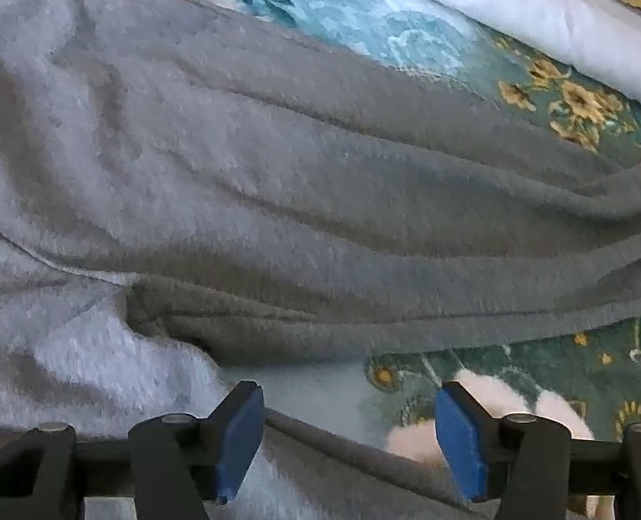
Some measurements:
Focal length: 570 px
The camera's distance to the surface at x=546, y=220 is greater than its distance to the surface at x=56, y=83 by 44 mm.
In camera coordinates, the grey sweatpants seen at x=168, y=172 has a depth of 280 mm.
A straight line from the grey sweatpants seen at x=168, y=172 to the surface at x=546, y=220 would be 223 mm long.
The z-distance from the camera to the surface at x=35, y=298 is 210 mm.
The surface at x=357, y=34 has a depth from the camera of 385 mm.
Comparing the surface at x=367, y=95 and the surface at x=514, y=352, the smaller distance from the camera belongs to the surface at x=514, y=352.
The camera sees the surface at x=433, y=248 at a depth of 299 mm.
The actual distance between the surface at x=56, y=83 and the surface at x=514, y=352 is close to 291 mm.
